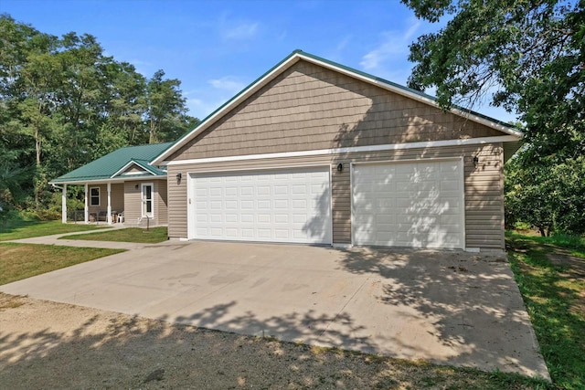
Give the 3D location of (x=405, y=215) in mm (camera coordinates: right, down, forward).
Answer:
(2883, 514, 8492)

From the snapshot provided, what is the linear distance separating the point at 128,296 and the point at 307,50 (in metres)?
7.72

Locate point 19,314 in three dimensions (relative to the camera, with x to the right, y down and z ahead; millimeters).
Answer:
(-4087, 1794, 4980)

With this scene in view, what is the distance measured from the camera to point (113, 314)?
15.7ft

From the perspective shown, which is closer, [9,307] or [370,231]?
[9,307]

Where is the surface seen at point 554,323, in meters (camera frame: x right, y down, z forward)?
(3.16, 1.55, 4.01)

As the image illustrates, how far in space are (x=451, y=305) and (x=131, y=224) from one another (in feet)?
53.3

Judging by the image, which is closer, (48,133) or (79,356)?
(79,356)

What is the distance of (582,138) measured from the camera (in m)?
6.40

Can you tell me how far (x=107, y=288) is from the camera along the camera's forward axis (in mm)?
6145

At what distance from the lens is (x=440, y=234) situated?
27.1 ft

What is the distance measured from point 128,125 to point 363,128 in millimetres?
35672

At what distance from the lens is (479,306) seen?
4.58 meters

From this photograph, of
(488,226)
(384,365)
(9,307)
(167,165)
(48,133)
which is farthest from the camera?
(48,133)

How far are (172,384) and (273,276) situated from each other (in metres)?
3.66

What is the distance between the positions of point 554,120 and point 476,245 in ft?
11.7

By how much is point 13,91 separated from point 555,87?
1494 inches

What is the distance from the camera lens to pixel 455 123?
8.04 meters

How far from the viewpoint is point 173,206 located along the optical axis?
1130cm

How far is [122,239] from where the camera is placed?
1156 cm

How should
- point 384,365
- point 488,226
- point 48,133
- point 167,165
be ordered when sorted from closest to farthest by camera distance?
point 384,365, point 488,226, point 167,165, point 48,133

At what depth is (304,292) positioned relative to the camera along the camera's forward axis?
5.44 meters
